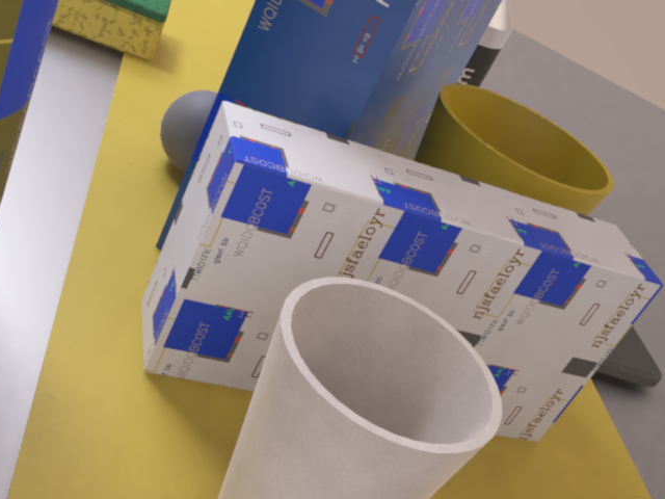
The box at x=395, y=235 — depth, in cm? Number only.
29.5
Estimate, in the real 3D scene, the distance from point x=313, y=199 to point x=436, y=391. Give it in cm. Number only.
7.3
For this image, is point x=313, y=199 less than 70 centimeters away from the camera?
Yes
